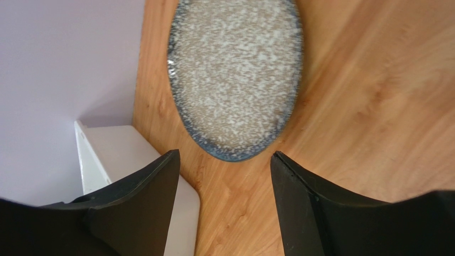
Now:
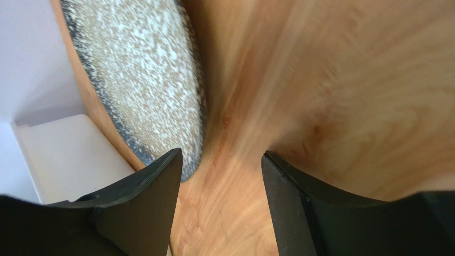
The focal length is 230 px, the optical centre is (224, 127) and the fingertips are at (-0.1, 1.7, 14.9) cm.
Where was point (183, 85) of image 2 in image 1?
[276, 78]
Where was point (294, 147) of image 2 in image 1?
[360, 110]
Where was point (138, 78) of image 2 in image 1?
[227, 80]
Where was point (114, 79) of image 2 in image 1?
[197, 84]
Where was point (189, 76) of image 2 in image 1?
[286, 69]
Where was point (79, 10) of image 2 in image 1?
[183, 34]
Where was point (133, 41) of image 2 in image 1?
[235, 52]
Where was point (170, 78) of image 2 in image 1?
[265, 74]
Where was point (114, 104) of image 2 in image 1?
[187, 106]
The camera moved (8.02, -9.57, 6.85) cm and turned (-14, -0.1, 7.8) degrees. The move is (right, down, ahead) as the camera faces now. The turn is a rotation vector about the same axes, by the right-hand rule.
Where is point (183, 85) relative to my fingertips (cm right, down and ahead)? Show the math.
In image 1: (276, 78)
Lens distortion: small
Corrected for the turn = (276, 78) rotated by (14, 0.1, -7.8) degrees = (269, 7)
Parallax in x = 269 - 183 = 86 px
Pixels from centre = 269 - 224 = 45 px
Depth = (focal length * move right - pixels from centre * move ahead) / parallax = (230 * 8.02 - 45 * 6.85) / 86 = (1844.6 - 308.25) / 86 = 1536.35 / 86 = 17.9 cm
Right of the camera = (x - centre x) * depth / focal length = (183 - 224) * 17.9 / 230 = -3.2 cm
Down from the camera = (y - centre y) * depth / focal length = (85 - 127) * 17.9 / 230 = -3.3 cm
Offset = (right, down, depth) - fingertips = (-3.2, -3.3, 17.9) - (-0.1, 1.7, 14.9) = (-3.1, -5.0, 3.0) cm
Is that point where the fingertips would close? no
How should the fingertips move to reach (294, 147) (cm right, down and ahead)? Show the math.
In image 1: (360, 110)
Lens distortion: small
Corrected for the turn = (360, 110) rotated by (14, 0.1, -7.8) degrees = (361, 31)
Parallax in y = 31 - 147 = -116 px
Pixels from centre = 31 - 127 = -96 px
Depth = (focal length * move down - pixels from centre * move ahead) / parallax = (230 * (-9.57) - (-96) * 6.85) / (-116) = (-2201.1 - (-657.6)) / (-116) = -1543.5 / (-116) = 13.3 cm
Right of the camera = (x - centre x) * depth / focal length = (294 - 224) * 13.3 / 230 = 4.0 cm
Down from the camera = (y - centre y) * depth / focal length = (147 - 127) * 13.3 / 230 = 1.2 cm
Offset = (right, down, depth) - fingertips = (4.0, 1.2, 13.3) - (-0.1, 1.7, 14.9) = (4.1, -0.5, -1.6) cm
Is that point where the fingertips would close? maybe
